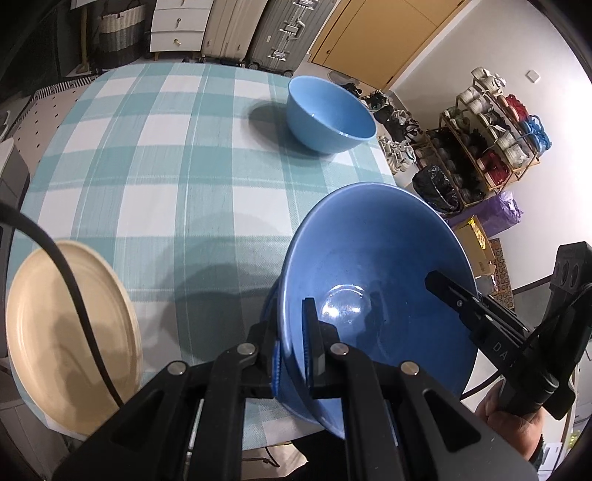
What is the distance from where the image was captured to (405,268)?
185 millimetres

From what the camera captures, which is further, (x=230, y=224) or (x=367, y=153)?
(x=367, y=153)

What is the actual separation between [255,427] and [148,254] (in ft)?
0.749

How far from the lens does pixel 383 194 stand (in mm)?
153

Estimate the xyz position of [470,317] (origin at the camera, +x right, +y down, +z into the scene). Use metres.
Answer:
(0.125, 0.050, 0.120)

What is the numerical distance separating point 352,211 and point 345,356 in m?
0.104

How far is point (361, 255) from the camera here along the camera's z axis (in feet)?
0.596

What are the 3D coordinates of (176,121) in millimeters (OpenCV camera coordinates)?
(-188, -200, 289)

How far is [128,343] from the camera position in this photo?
0.161m

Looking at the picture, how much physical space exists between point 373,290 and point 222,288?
0.515ft

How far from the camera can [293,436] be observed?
20.2 cm

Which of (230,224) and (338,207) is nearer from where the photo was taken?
(338,207)

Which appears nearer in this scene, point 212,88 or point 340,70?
point 212,88

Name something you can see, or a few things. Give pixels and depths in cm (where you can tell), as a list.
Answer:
- shoe rack (496, 122)
- smaller light blue bowl (329, 113): 38.4 cm
- large dark blue bowl (374, 281): 18.9 cm
- cream plate (67, 333)

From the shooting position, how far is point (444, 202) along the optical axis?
2.802ft

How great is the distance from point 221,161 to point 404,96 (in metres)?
2.314

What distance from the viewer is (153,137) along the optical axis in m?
0.264

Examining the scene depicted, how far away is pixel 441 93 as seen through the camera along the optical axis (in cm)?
132.2
